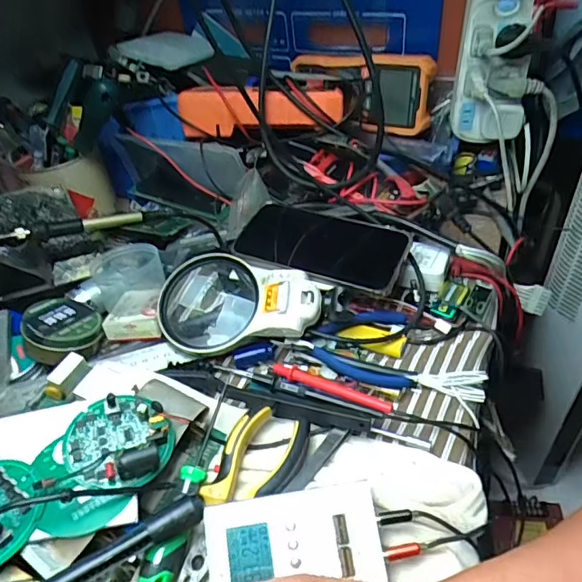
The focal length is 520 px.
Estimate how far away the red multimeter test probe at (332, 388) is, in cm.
41.4
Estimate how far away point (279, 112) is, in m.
0.544
